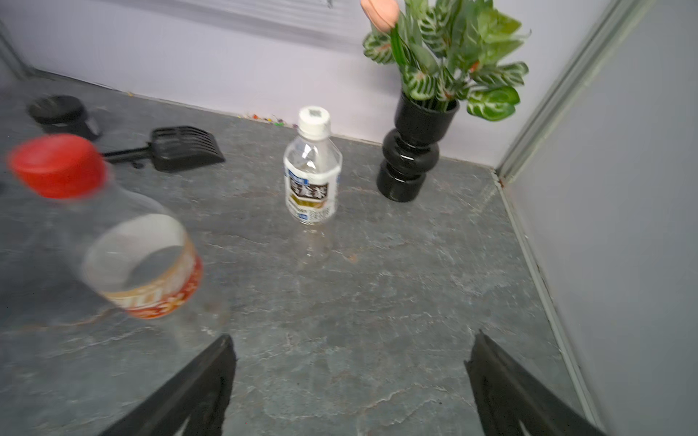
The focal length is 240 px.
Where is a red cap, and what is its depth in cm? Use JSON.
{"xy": [61, 180], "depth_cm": 12.6}
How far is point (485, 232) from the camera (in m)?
0.471
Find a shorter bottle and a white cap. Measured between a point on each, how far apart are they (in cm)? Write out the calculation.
Shorter bottle: pixel (311, 156), depth ≈ 24.2 cm
White cap: pixel (313, 117), depth ≈ 22.9 cm
Gap across the image ≈ 3.2 cm
Depth gap = 24.2 - 22.9 = 1.3 cm
Distance = √(gap across the image² + depth gap²) = √(3.2² + 1.3²) = 3.5 cm
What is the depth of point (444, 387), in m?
0.297
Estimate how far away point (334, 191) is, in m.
0.275
